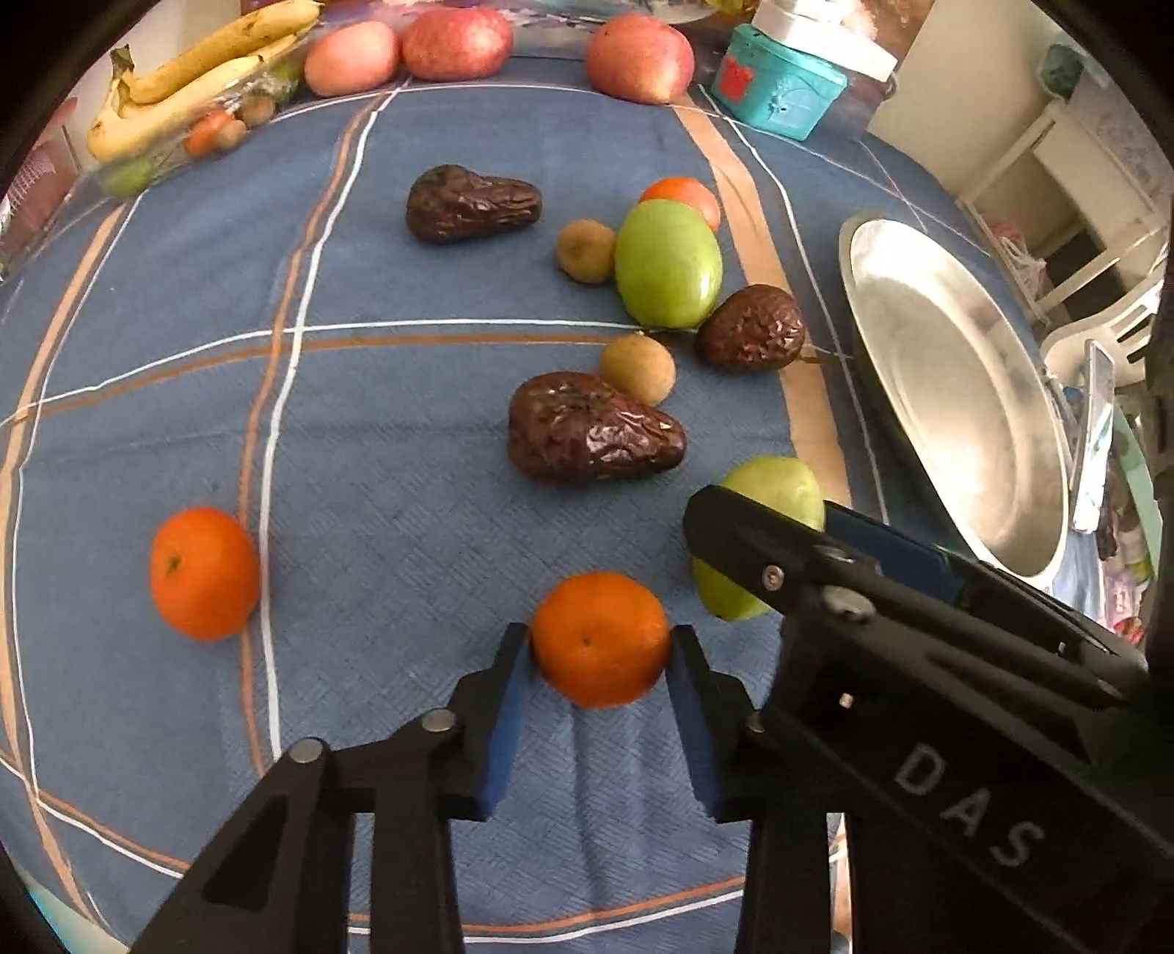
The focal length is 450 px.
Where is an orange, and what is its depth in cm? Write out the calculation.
Position in the image: (601, 630)
Edges: (535, 655), (668, 624)
Size in pixels = sqrt((668 - 535)**2 + (655 - 624)**2) = 137 px
Actual size ~ 3.5 cm
Distance = focal length * actual size / size in pixels = 450 * 3.5 / 137 = 11.5 cm
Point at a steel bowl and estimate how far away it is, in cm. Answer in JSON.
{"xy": [960, 382], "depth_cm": 20.7}
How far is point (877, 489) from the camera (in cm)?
16.7
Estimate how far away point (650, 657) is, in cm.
10.7
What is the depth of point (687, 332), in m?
0.163
